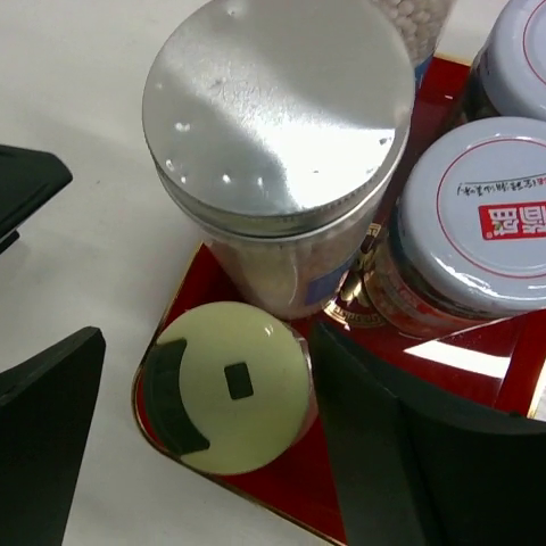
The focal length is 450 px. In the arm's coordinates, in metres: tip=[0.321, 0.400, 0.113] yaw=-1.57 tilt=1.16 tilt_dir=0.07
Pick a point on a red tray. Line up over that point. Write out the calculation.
Red tray: pixel (493, 364)
Going straight down, the gripper lands at: (205, 334)
Gap right in the image ≈ 0.120 m
Gap up in the image ≈ -0.006 m
Image right, in the arm's axes = (cos(yaw), sin(yaw)) = (cos(-1.57), sin(-1.57)) = (0.001, -1.000)
Image up, in the arm's axes = (-sin(yaw), cos(yaw)) = (1.000, 0.001)
Move = gap right × image right + gap up × image up = 0.120 × (0.001, -1.000) + (-0.006) × (1.000, 0.001) = (-0.006, -0.120) m
Target = tip + move = (0.321, 0.400) + (-0.006, -0.120) = (0.315, 0.280) m
Length of the move = √((-0.006)² + (-0.120)²) = 0.120 m
Already lined up (within 0.02 m)? 0.120 ≥ 0.02, so no
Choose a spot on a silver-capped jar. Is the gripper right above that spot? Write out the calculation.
Silver-capped jar: pixel (278, 101)
Going straight down, the gripper lands at: (205, 334)
Gap right in the image ≈ 0.029 m
Gap up in the image ≈ 0.037 m
Image right, in the arm's axes = (cos(yaw), sin(yaw)) = (cos(-1.57), sin(-1.57)) = (0.001, -1.000)
Image up, in the arm's axes = (-sin(yaw), cos(yaw)) = (1.000, 0.001)
Move = gap right × image right + gap up × image up = 0.029 × (0.001, -1.000) + 0.037 × (1.000, 0.001) = (0.037, -0.029) m
Target = tip + move = (0.321, 0.400) + (0.037, -0.029) = (0.358, 0.371) m
Length of the move = √(0.037² + (-0.029)²) = 0.047 m
Lined up (within 0.02 m)? 0.047 ≥ 0.02, so no
